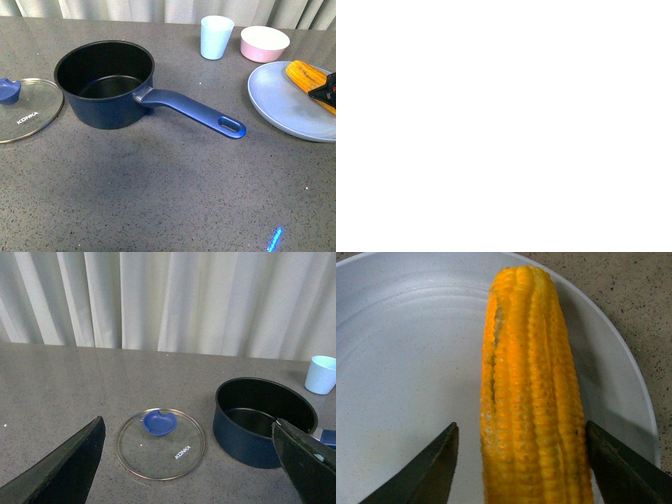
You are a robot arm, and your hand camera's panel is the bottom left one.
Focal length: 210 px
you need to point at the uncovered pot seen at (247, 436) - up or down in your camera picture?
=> down
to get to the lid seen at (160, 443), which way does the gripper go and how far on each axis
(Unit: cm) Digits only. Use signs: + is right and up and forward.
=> (-2, -23, 21)
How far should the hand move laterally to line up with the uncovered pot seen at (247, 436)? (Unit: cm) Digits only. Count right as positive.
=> 11
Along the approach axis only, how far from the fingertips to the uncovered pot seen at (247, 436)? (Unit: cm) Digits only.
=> 16
